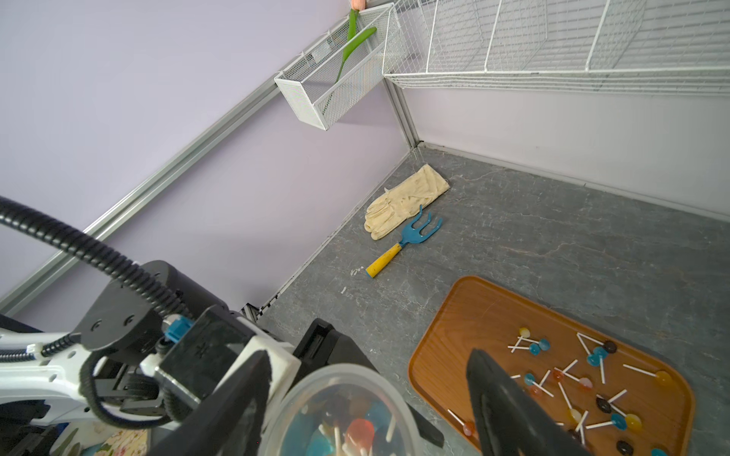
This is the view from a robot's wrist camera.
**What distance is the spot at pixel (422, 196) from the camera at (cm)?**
68.5 cm

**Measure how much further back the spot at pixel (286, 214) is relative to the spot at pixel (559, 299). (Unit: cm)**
28.8 cm

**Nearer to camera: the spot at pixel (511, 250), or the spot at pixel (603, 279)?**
The spot at pixel (603, 279)

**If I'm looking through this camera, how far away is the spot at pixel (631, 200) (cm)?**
45.8 cm

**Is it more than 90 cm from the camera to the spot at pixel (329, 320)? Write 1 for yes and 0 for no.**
0

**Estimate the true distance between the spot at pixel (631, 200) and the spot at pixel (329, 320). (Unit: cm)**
62.9 cm

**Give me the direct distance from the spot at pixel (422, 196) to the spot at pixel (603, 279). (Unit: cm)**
39.0 cm

